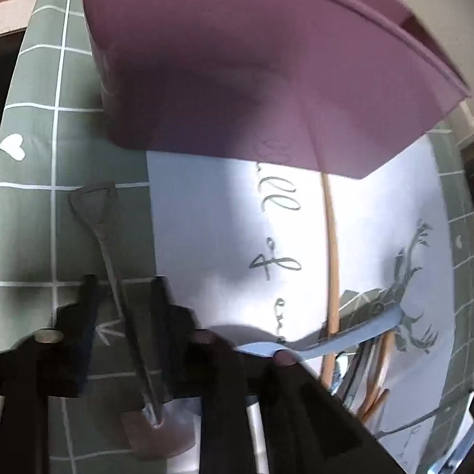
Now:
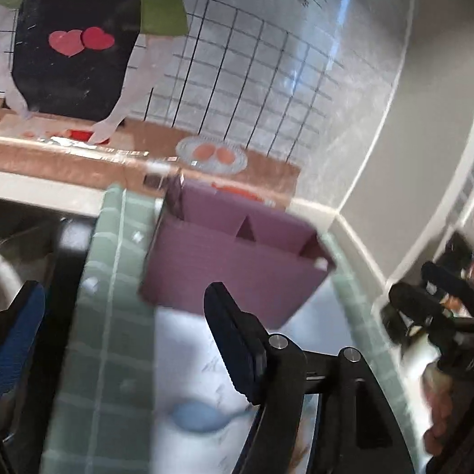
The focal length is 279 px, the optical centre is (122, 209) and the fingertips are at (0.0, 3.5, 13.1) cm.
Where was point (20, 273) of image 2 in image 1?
out of view
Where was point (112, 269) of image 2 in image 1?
[52, 104]
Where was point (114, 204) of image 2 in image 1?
out of view
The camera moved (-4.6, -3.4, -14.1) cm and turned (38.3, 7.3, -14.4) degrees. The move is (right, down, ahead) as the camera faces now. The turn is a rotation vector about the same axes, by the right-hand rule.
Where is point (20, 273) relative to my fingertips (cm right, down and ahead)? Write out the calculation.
Same point in image 1: out of view, so can't triangulate
Estimated depth ≈ 26.1 cm
Right of the camera ≈ -10.3 cm
Down from the camera ≈ 6.4 cm
From the fingertips = (right, down, depth) - fingertips = (-10.3, 6.4, 26.1) - (0.0, 3.5, 13.1) = (-10.3, 2.9, 13.0) cm
Between the fingers? no
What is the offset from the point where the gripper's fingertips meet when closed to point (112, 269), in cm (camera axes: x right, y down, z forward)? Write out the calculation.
Same point in image 1: (52, 104)
Lens distortion: small
Corrected for the turn = (52, 104) rotated by (-38.3, -7.3, 14.4) degrees = (20, 277)
Parallax in x = 20 - 112 = -92 px
Pixels from centre = 20 - 122 = -102 px
Depth = (focal length × move right - pixels from centre × move ahead) / parallax = (279 × (-4.6) - (-102) × (-14.1)) / (-92) = (-1283.4 - 1438.2) / (-92) = -2721.6 / (-92) = 29.6 cm
Right of the camera = (x - centre x) × depth / focal length = (112 - 122) × 29.6 / 279 = -1.1 cm
Down from the camera = (y - centre y) × depth / focal length = (269 - 209) × 29.6 / 279 = 6.4 cm
From the fingertips = (right, down, depth) - fingertips = (-1.1, 6.4, 29.6) - (0.0, 3.5, 13.1) = (-1.1, 2.9, 16.5) cm
Between the fingers? no
